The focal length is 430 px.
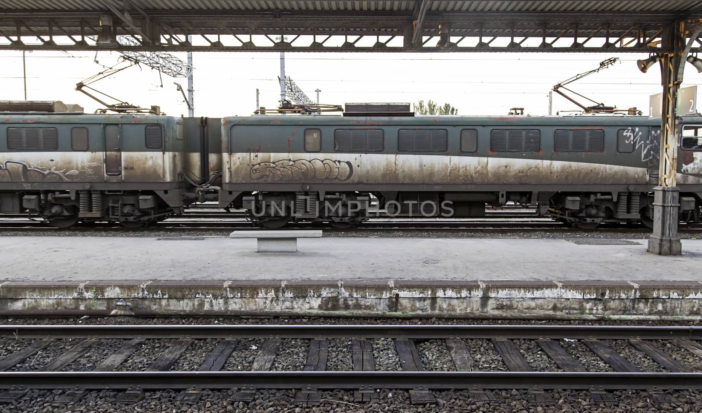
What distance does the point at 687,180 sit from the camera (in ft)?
39.5

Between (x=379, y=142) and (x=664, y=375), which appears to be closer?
(x=664, y=375)

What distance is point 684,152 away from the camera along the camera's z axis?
1208 centimetres

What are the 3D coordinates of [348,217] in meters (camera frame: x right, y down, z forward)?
(-0.08, 0.33, 12.40)

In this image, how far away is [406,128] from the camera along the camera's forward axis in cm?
1219

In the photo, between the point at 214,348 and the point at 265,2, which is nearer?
the point at 214,348

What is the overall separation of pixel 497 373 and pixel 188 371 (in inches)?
115

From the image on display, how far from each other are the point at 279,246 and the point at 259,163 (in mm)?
4422

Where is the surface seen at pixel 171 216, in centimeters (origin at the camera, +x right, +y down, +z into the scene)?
(-615, 35, 1472)

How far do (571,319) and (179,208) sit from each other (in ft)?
35.1

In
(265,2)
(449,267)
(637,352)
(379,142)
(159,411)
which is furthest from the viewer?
(379,142)

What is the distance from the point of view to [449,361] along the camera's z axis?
4.59 m

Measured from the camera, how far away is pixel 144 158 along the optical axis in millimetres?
12016

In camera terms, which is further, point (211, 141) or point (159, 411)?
point (211, 141)

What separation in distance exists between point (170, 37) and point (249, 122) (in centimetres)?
284

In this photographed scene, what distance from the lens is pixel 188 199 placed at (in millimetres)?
13047

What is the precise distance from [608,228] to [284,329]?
37.4 ft

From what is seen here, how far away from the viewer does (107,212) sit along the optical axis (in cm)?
1236

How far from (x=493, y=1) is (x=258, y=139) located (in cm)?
686

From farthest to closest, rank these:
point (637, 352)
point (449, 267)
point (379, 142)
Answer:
point (379, 142), point (449, 267), point (637, 352)

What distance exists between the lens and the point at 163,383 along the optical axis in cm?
397

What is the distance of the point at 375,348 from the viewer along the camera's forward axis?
4.86 m

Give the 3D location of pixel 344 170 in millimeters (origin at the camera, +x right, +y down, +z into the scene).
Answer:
(-180, -1030, 12141)
